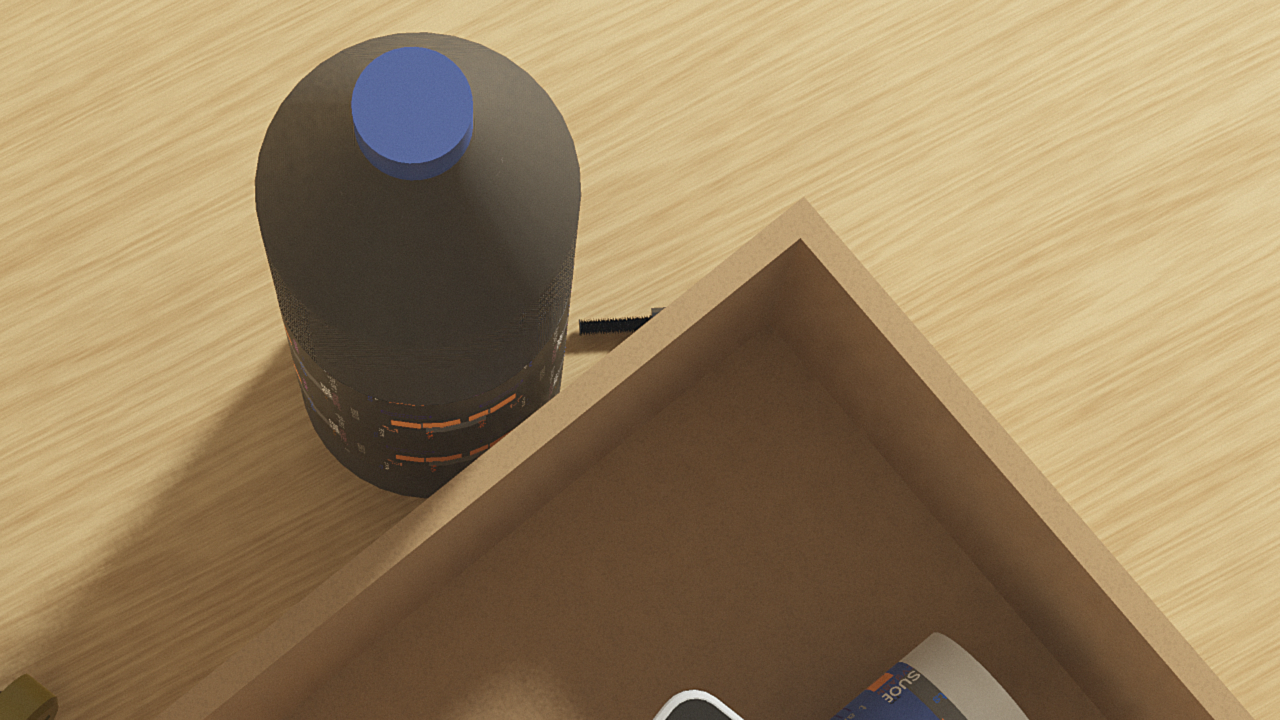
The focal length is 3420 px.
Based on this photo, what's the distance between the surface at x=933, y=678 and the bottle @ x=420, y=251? 275 mm
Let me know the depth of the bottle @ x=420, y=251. 884 mm
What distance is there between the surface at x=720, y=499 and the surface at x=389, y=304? 265 mm
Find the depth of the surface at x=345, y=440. 1085 mm
